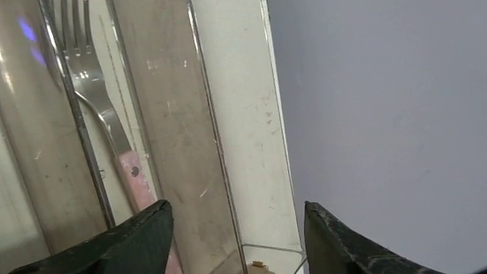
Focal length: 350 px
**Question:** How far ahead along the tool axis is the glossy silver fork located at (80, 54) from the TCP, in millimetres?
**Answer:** Something like 88 millimetres.

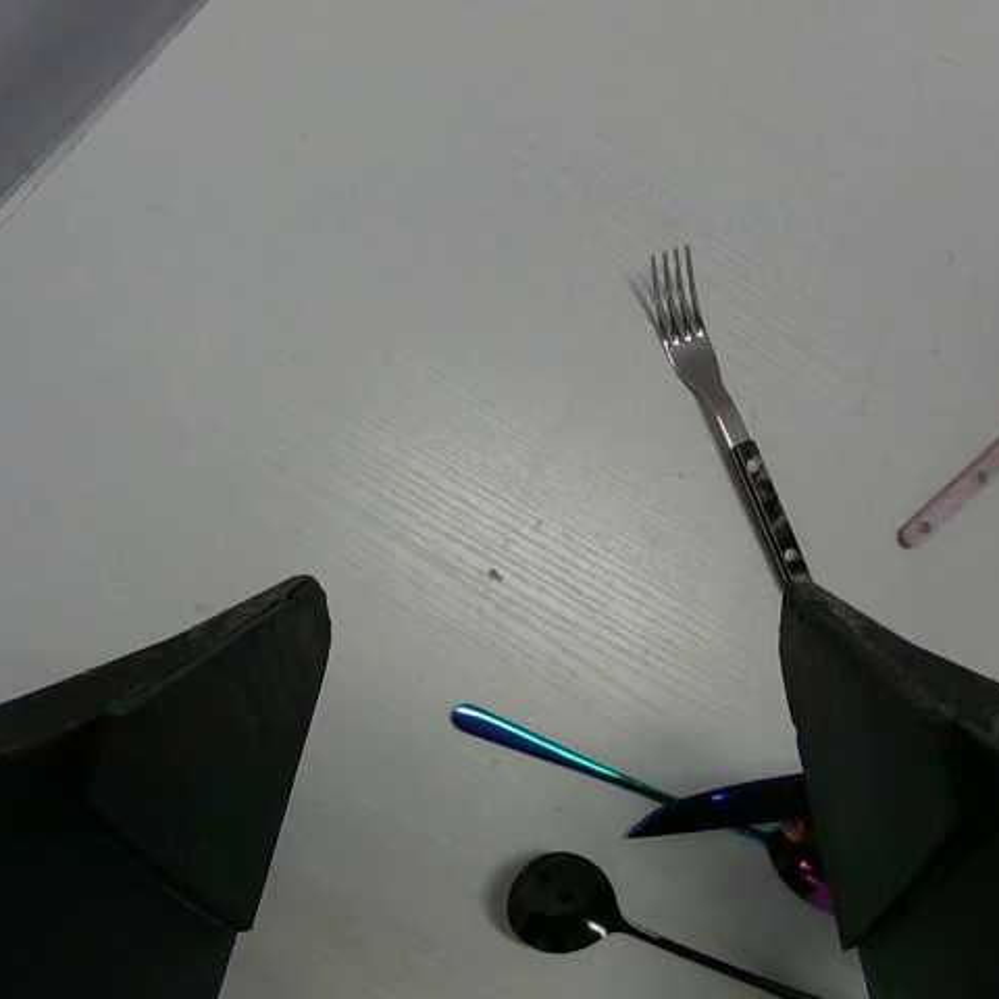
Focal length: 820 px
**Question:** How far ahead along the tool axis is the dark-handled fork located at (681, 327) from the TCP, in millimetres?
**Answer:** Something like 244 millimetres.

